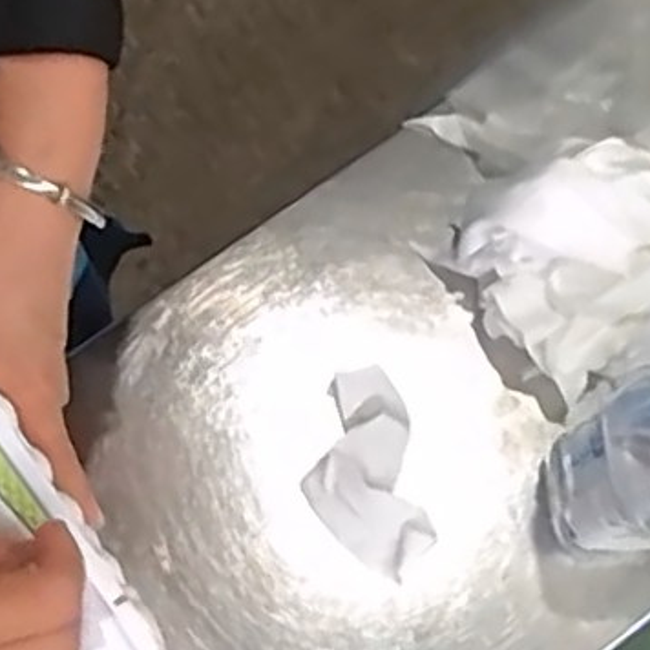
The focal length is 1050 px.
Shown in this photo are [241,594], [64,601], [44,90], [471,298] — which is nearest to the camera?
[64,601]

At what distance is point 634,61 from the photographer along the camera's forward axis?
0.531 m

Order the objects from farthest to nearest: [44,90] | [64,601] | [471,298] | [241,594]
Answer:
[471,298]
[241,594]
[44,90]
[64,601]

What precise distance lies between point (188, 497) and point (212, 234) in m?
0.857

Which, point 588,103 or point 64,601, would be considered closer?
point 64,601

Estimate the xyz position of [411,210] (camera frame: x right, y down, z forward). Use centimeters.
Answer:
(4.5, -5.9, 55.9)

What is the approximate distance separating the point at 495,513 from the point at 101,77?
0.903 feet

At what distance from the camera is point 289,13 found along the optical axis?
4.592 feet

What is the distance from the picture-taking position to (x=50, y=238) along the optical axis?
352 millimetres

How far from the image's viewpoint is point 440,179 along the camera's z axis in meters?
0.571

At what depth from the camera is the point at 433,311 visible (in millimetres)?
535

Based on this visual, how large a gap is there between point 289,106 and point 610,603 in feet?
3.179

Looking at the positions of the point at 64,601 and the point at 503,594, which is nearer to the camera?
the point at 64,601

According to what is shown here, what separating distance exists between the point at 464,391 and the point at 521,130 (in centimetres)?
14.1

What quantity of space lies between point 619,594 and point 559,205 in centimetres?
18.2

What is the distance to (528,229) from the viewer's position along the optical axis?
0.487 m

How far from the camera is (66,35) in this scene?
13.63 inches

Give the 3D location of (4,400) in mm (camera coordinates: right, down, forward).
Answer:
(-114, 27, 366)

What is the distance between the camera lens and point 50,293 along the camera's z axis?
0.362 metres

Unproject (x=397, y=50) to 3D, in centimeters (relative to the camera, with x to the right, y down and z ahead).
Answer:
(9.2, -35.5, 139.6)

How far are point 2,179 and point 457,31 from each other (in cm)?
115.9

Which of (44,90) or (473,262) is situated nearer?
(44,90)

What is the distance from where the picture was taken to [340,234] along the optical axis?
21.68 inches
